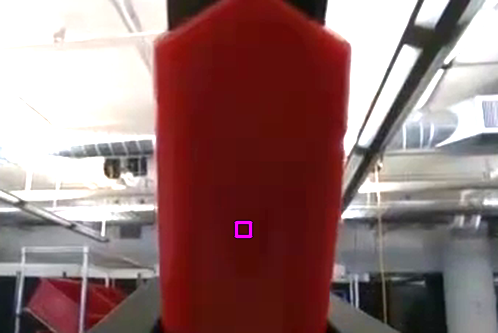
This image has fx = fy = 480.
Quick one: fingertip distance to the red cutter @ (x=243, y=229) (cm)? That's about 4.3 centimeters.
